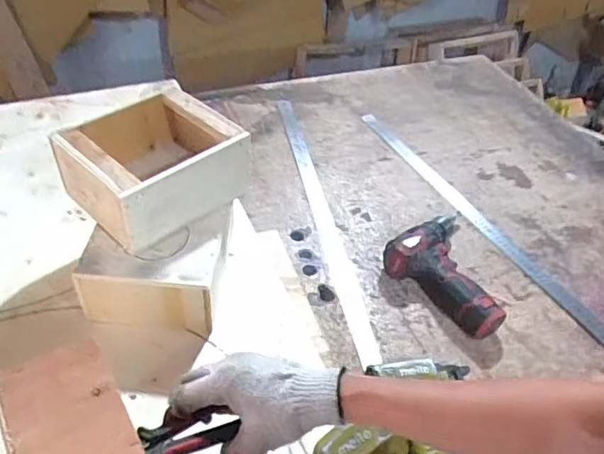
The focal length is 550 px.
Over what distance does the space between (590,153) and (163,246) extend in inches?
32.08

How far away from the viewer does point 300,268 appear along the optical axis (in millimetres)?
840

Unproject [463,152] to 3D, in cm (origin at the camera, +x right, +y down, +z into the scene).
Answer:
(30.5, -14.1, 103.5)

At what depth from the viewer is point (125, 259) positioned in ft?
2.19

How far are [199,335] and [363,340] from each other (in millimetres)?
222

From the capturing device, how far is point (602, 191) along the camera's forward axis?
96.8 centimetres

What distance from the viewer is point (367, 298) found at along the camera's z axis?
0.80m

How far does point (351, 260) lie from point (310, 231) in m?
0.09

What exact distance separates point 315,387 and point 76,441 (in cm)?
19.8

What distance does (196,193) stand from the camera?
685 mm

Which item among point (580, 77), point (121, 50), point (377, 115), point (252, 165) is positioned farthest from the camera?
point (580, 77)

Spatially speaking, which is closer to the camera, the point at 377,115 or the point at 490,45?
the point at 377,115

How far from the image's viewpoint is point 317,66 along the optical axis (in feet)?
6.23

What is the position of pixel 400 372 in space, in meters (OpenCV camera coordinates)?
(0.122, 0.179, 0.674)

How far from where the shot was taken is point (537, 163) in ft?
3.35

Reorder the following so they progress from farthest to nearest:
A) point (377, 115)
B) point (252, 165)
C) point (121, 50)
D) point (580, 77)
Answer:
point (580, 77) > point (121, 50) > point (377, 115) > point (252, 165)

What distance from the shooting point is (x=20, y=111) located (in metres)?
1.05

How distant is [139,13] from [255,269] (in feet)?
3.72

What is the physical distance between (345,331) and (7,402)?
1.411 feet

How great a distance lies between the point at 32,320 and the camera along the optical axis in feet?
2.31

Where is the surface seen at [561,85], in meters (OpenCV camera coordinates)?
(0.953, -0.520, 2.012)

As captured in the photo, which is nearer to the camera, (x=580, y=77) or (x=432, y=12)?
(x=432, y=12)

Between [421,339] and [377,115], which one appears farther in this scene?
[377,115]
